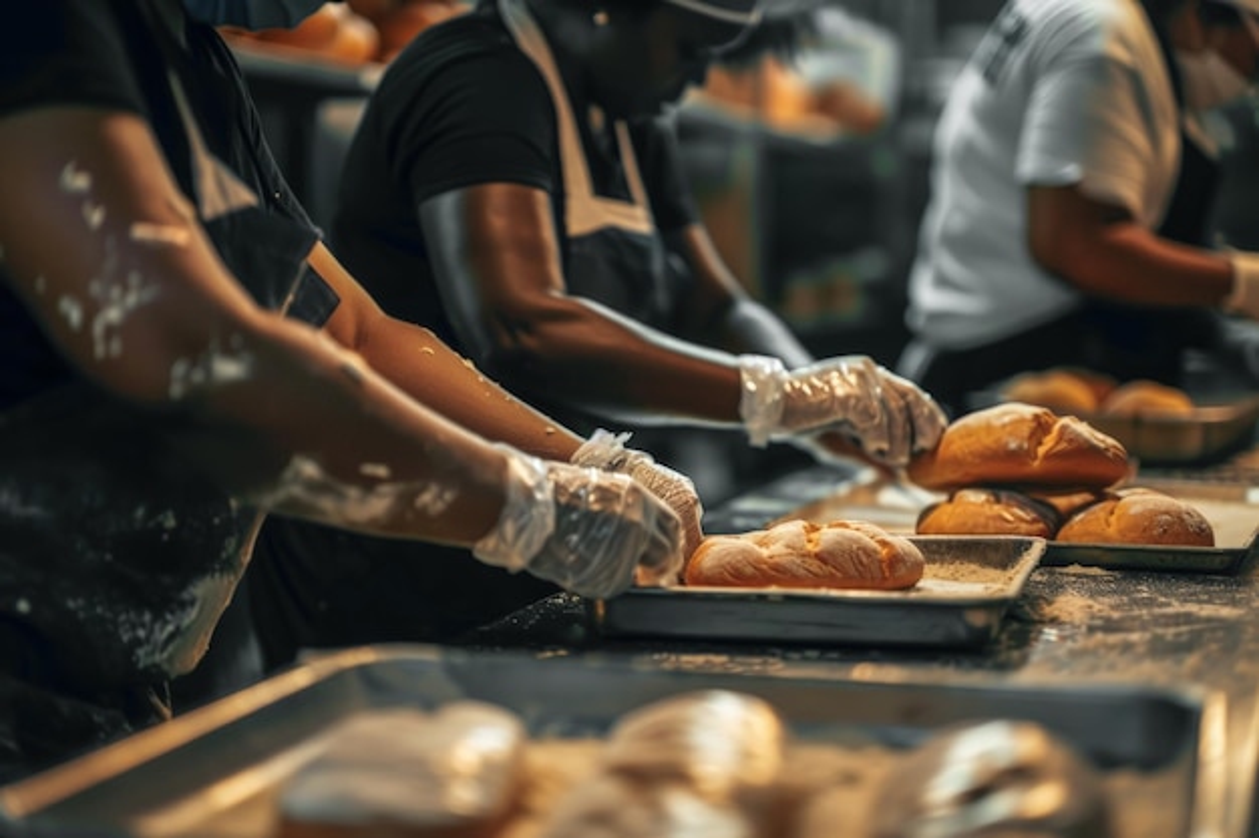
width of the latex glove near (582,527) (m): 0.10
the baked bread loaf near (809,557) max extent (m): 0.19
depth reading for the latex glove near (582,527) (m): 1.84
